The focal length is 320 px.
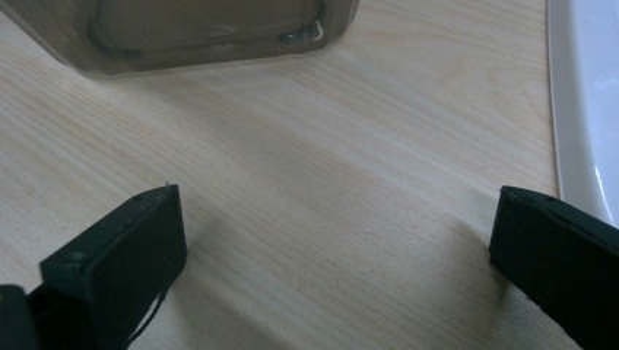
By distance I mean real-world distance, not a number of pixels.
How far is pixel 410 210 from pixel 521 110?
0.064 meters

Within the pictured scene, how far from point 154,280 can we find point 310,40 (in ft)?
0.352

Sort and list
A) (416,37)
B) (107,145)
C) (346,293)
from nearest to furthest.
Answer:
(346,293), (107,145), (416,37)

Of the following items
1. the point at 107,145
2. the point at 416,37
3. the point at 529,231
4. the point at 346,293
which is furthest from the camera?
the point at 416,37

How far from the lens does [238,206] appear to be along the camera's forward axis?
0.104 meters

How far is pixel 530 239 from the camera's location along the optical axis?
0.234 feet

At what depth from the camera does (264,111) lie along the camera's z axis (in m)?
0.121

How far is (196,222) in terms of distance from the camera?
101 millimetres

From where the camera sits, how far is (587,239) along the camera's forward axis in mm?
59

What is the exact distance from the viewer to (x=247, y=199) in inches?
4.14

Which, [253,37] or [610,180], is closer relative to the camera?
[610,180]

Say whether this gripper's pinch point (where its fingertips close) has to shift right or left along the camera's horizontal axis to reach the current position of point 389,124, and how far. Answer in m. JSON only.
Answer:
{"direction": "right", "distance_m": 0.021}

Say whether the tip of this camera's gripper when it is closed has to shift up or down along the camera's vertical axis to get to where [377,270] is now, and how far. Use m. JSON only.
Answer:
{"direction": "down", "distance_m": 0.022}

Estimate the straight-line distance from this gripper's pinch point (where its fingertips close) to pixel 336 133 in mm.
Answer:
22

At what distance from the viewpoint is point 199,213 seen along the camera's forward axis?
0.103 m

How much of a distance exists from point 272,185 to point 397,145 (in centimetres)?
4.7

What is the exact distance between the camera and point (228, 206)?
0.104 m

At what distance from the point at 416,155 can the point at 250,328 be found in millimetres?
78

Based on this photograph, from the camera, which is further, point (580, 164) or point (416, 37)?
point (416, 37)

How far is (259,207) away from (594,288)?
0.083 meters

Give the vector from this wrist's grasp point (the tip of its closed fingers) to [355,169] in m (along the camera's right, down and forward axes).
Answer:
(0.007, -0.008, -0.003)

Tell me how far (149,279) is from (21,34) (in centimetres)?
14.7

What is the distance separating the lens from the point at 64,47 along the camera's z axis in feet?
0.362

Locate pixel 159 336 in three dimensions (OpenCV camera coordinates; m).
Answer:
(-0.041, 0.045, 0.087)

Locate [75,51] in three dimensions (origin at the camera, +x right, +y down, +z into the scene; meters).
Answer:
(-0.084, -0.044, 0.113)

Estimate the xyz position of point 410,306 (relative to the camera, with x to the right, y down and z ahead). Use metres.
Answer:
(0.029, 0.038, 0.090)
